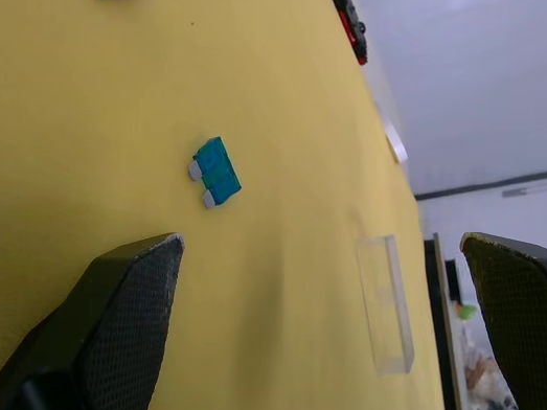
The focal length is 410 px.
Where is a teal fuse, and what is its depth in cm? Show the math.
Pixel: (215, 172)
Opposite edges: (201, 147), (224, 202)
Apparent size = √((224 − 201)² + (202 − 147)²) = 60 px
Real size ≈ 1.8 cm
Depth = focal length × real size ÷ apparent size = 410 × 1.8 ÷ 60 = 12.3 cm
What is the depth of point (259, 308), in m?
0.14
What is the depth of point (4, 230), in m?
0.07
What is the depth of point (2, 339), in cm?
6.4
